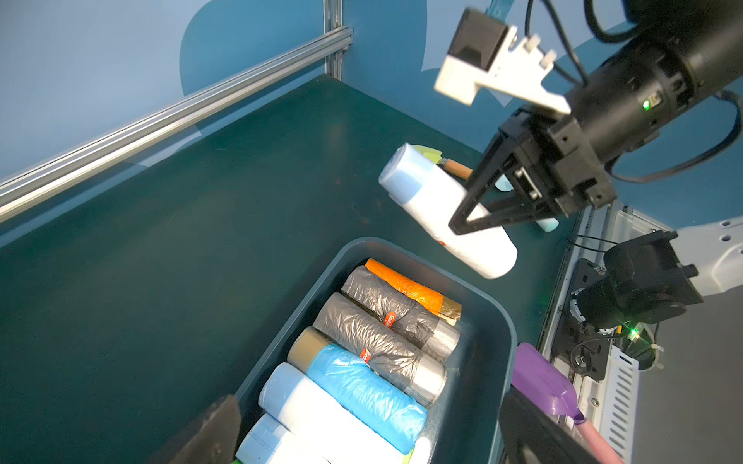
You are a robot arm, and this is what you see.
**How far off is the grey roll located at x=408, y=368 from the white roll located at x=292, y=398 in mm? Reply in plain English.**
The distance of the white roll located at x=292, y=398 from the grey roll located at x=408, y=368 is about 118 millimeters.

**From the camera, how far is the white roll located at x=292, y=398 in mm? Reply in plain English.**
In camera coordinates, the white roll located at x=292, y=398 has a depth of 252 millimeters.

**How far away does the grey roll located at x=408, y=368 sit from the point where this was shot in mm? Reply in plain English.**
The grey roll located at x=408, y=368 lies at roughly 271 millimeters from the camera.

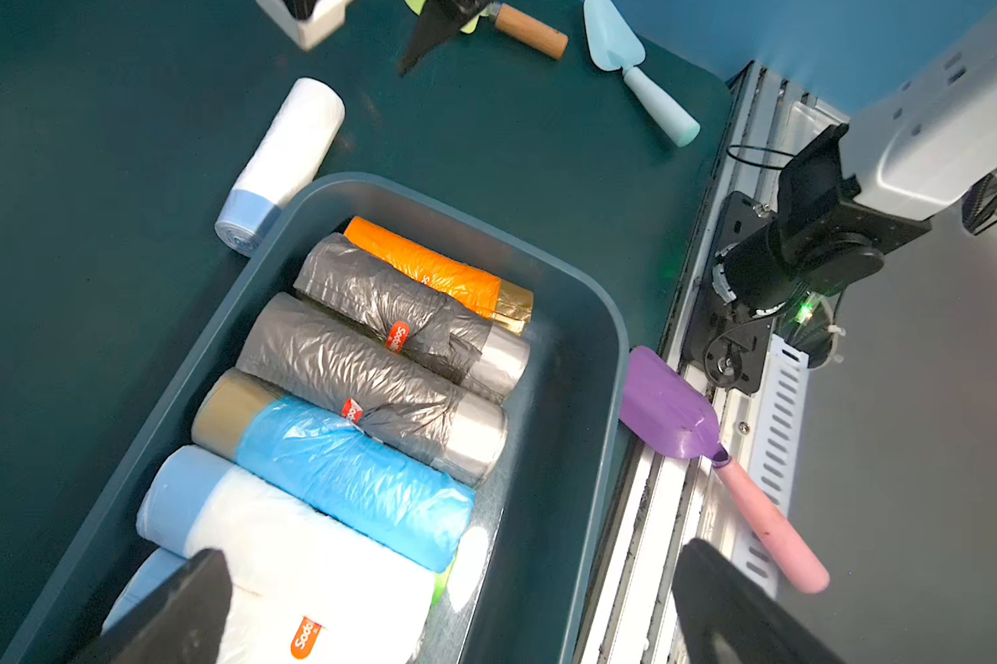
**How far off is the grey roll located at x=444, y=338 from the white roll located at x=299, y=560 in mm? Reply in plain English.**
The distance of the white roll located at x=299, y=560 from the grey roll located at x=444, y=338 is about 130 millimeters.

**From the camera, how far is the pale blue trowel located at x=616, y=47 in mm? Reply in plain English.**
In camera coordinates, the pale blue trowel located at x=616, y=47 has a depth of 511 millimeters.

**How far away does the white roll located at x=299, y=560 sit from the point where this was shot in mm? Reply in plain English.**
The white roll located at x=299, y=560 lies at roughly 216 millimeters from the camera.

